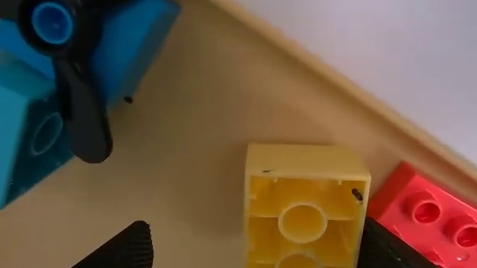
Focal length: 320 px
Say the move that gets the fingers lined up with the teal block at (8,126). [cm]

Left by 5.7 cm; up by 3.9 cm

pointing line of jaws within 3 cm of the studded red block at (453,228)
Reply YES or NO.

NO

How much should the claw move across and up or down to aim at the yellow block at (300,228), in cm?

Right by 1.3 cm; up by 0.9 cm

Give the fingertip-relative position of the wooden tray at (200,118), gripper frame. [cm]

Left by 1.7 cm; up by 2.8 cm; forward by 2.3 cm

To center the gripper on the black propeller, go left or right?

Left

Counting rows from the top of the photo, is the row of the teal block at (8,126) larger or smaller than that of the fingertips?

Smaller

